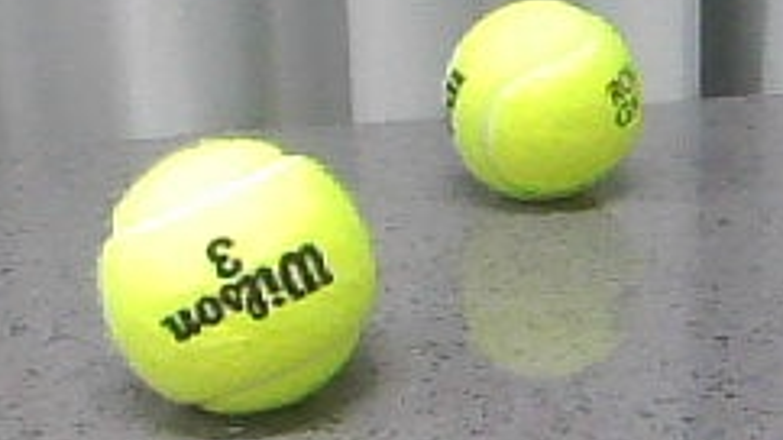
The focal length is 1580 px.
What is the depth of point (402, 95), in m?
0.672
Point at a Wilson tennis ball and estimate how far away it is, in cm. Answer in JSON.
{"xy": [545, 85], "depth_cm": 51.8}
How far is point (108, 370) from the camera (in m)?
0.434
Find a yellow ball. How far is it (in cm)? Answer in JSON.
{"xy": [237, 270], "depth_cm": 36.7}
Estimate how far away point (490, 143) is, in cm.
53.0
